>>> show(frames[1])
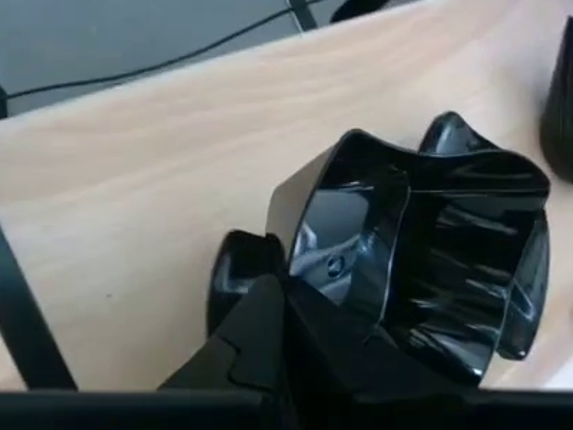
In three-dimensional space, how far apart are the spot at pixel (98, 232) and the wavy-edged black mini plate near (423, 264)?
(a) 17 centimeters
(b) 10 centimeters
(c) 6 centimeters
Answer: b
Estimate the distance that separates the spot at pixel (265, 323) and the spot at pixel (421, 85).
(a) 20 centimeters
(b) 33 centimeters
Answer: a
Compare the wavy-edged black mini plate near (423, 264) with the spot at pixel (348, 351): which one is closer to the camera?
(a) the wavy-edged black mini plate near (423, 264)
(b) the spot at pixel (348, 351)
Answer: b
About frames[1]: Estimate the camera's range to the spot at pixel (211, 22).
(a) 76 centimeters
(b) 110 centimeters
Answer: b
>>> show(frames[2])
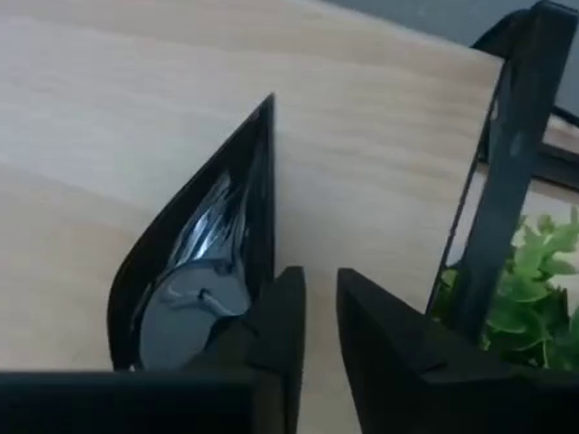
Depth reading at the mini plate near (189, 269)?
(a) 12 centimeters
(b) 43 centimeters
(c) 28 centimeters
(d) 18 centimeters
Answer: a
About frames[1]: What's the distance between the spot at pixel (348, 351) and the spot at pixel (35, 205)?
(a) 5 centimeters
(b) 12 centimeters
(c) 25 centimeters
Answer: b
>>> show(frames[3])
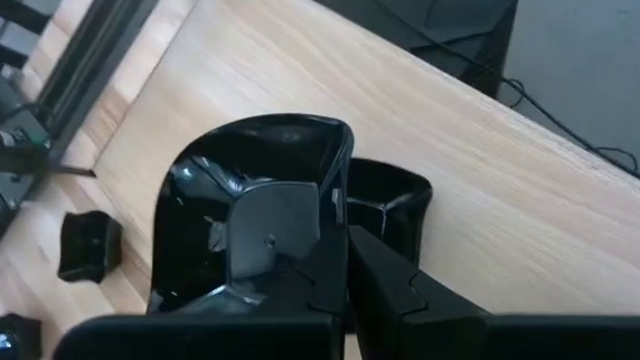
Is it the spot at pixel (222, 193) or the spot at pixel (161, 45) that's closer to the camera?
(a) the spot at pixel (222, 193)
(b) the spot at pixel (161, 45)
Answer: a
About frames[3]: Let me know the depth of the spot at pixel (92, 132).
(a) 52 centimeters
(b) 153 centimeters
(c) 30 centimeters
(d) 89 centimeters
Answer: a
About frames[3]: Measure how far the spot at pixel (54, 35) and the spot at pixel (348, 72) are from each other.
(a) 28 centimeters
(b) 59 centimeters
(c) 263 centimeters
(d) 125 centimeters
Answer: b
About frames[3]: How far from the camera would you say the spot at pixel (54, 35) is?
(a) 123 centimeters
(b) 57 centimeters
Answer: b
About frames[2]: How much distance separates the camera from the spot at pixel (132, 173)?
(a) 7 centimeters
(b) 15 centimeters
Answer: b
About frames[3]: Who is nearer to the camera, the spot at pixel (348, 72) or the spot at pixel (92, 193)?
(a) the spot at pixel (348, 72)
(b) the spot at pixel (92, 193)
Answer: a
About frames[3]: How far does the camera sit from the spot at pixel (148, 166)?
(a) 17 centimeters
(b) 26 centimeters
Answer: b
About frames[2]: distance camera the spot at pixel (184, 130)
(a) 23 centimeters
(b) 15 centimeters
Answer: b
